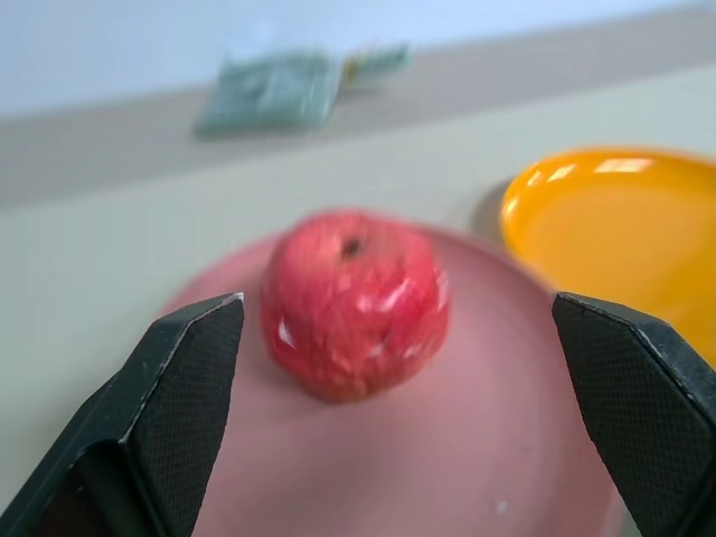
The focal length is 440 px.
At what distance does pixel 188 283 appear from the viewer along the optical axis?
24.8 cm

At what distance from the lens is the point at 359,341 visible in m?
0.164

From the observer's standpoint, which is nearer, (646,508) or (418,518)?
(646,508)

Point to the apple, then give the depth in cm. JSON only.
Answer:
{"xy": [356, 302], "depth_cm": 16.5}

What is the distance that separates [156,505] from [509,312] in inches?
7.44

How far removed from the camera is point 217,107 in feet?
1.413

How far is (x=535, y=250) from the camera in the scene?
0.848 feet

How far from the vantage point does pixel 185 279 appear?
25.2 cm

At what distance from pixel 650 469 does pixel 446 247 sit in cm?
18.2

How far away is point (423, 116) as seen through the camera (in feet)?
1.354

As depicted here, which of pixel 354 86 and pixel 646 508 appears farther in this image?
pixel 354 86

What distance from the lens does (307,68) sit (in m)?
0.471

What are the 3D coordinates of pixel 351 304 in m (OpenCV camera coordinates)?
(-0.002, 0.013, 0.165)

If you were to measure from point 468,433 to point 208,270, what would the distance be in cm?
15.0

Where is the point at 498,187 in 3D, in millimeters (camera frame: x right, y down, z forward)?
(100, -59, 315)

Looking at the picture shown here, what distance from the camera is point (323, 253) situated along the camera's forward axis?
170 mm

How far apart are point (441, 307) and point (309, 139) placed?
0.845 ft

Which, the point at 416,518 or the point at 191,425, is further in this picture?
the point at 416,518
